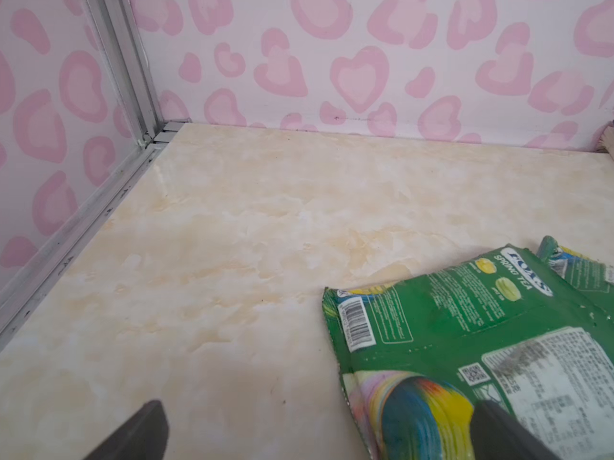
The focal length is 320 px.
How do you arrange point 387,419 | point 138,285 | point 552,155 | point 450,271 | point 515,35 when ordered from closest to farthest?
point 387,419 → point 450,271 → point 138,285 → point 515,35 → point 552,155

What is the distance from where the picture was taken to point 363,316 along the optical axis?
207 millimetres

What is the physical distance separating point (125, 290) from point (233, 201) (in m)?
0.120

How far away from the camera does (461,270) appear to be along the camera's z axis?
8.76 inches

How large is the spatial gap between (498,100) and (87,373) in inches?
19.46

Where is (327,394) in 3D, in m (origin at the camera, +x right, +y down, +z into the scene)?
(0.012, 0.093, 0.193)

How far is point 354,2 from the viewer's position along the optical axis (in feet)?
1.190

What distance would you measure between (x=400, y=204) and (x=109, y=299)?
10.36 inches

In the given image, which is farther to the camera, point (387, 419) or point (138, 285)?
point (138, 285)

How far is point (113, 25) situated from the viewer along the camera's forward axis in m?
0.386

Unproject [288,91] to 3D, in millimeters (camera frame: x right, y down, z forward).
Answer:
(-24, -173, 432)

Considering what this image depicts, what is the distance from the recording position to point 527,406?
0.152 metres

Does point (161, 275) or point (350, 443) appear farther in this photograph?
point (161, 275)

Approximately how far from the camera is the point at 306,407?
18.8 centimetres

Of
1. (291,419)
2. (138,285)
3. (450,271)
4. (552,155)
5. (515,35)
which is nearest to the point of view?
(291,419)

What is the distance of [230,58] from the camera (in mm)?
417

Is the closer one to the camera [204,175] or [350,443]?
[350,443]

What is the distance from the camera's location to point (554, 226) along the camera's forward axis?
0.299m

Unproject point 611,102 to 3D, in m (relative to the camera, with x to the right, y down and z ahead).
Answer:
(0.381, -0.149, 0.390)

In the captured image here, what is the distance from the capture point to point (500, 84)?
0.394 m

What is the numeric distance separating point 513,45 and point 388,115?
15.6cm

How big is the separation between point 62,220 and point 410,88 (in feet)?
1.421

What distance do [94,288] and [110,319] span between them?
0.035m
